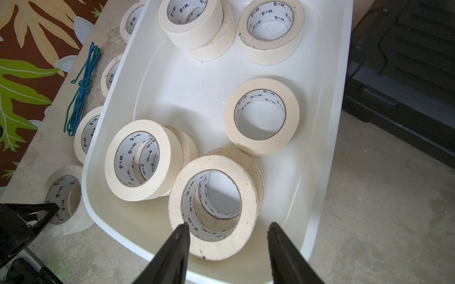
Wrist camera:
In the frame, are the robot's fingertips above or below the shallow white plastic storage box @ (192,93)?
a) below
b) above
a
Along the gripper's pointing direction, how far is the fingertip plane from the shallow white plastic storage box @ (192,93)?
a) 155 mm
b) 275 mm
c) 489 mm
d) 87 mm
b
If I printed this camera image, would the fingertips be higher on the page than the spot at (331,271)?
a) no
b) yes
b
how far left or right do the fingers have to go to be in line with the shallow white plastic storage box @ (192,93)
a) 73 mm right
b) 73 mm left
b
